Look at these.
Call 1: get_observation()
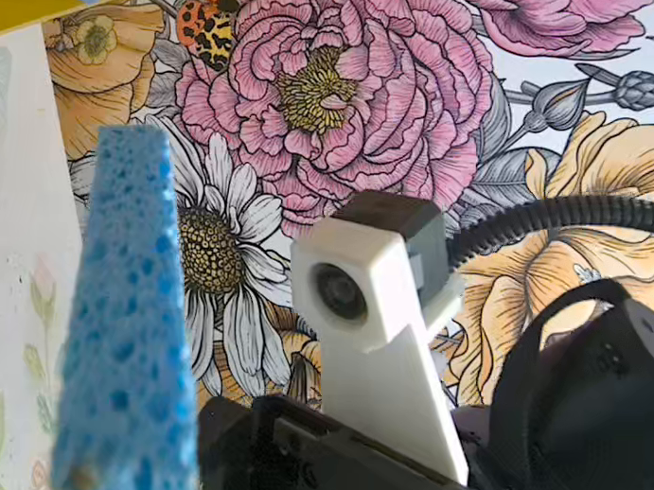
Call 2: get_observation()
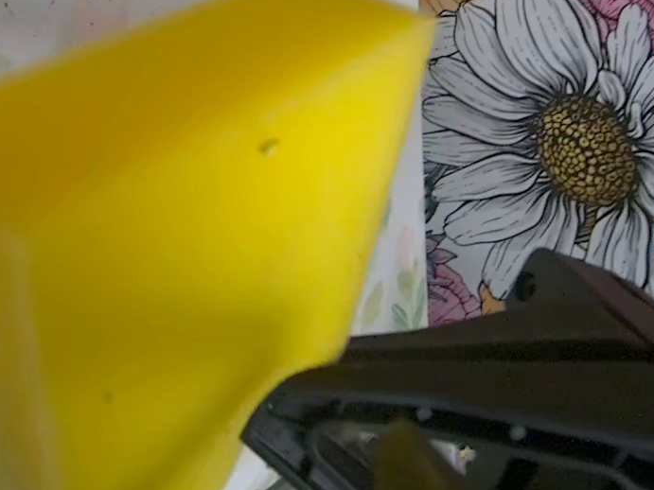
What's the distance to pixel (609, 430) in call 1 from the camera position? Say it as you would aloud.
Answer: two hundred seventy-five millimetres
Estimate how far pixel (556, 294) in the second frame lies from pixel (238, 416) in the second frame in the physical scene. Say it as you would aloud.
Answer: eighty-three millimetres
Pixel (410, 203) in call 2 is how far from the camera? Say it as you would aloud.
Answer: six hundred seventy-six millimetres
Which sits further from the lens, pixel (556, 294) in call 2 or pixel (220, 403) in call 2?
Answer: pixel (556, 294) in call 2
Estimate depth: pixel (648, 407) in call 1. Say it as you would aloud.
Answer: two hundred sixty-eight millimetres
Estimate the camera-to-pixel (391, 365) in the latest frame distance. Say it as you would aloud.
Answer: one hundred forty millimetres
